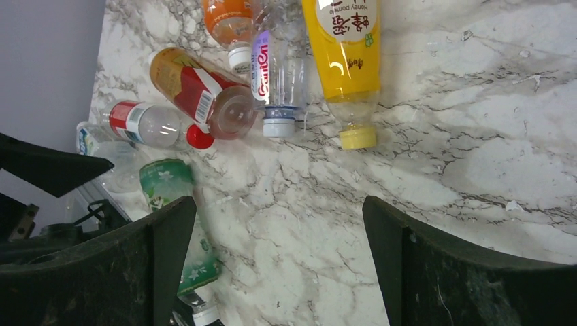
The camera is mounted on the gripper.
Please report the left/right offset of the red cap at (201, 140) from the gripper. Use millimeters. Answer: 100 millimeters to the left, more or less.
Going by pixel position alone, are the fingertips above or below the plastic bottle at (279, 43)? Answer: In the photo, the fingertips are below the plastic bottle at (279, 43).
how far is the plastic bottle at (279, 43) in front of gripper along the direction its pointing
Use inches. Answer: The plastic bottle at (279, 43) is 7.1 inches ahead.
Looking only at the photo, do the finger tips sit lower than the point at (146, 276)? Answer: No.
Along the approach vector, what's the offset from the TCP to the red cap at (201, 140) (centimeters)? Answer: 17.2 centimeters.
